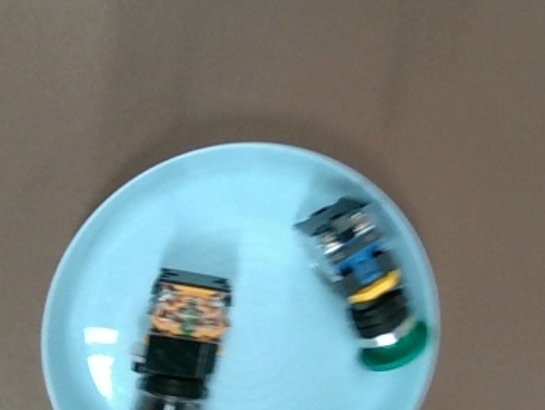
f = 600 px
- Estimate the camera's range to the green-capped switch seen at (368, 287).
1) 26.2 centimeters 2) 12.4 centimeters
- 1) 26.2 centimeters
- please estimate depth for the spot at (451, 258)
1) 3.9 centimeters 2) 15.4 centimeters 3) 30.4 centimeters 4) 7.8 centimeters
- 3) 30.4 centimeters
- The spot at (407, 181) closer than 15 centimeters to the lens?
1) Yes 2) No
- 2) No
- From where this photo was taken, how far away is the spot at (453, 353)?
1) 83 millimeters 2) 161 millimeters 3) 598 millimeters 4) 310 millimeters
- 4) 310 millimeters
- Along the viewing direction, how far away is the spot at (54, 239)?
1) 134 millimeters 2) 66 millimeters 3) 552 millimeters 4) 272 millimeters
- 4) 272 millimeters
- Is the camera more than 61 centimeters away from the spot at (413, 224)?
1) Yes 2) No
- 2) No
